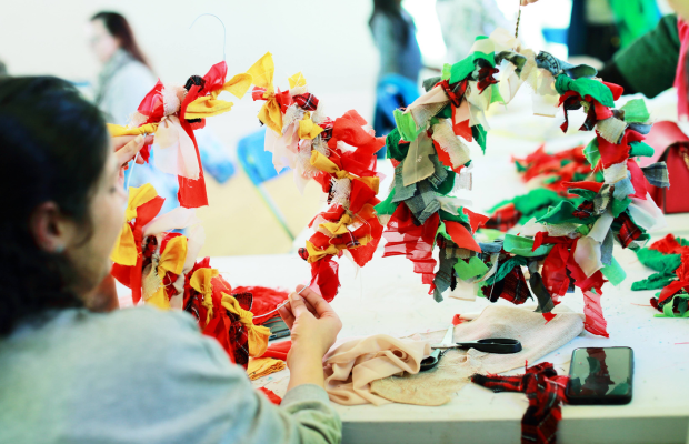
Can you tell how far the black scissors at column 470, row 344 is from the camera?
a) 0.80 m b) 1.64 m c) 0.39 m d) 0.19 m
b

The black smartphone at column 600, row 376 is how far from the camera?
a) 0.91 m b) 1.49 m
b

